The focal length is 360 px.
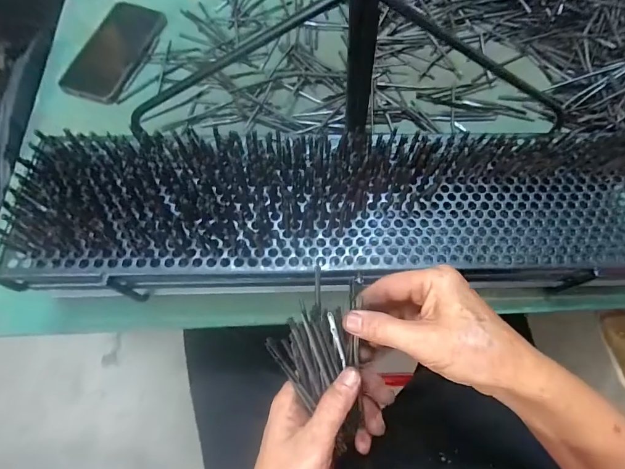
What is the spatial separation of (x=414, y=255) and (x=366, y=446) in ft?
0.503

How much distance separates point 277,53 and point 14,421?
1.125 metres

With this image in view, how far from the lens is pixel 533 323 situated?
41.20 inches

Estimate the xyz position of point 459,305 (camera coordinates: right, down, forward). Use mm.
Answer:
(96, 46, 227)

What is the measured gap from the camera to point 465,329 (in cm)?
21.9

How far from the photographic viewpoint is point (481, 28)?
509mm

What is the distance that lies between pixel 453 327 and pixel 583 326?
1005mm

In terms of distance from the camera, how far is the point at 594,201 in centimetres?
31.8

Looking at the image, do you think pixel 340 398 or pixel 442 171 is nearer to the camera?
pixel 340 398

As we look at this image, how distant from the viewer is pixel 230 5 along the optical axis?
1.821ft

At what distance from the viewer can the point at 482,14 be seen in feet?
1.690

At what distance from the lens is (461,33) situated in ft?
1.660

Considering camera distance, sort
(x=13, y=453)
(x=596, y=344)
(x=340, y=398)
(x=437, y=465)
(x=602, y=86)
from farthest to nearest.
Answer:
1. (x=13, y=453)
2. (x=596, y=344)
3. (x=602, y=86)
4. (x=437, y=465)
5. (x=340, y=398)

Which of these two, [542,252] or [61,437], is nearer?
[542,252]

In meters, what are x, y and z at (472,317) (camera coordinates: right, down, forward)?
(0.103, 0.053, 0.222)

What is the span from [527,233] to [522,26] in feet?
1.220

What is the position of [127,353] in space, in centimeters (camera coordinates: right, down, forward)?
(-44.9, 29.3, 94.0)

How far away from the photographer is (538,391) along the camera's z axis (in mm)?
205

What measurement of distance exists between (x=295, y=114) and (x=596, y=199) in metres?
0.352

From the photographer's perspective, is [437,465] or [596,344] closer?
[437,465]

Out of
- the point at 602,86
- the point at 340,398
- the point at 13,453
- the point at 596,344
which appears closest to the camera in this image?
the point at 340,398

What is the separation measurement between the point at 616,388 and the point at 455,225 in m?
0.961

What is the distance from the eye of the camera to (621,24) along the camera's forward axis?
439 millimetres
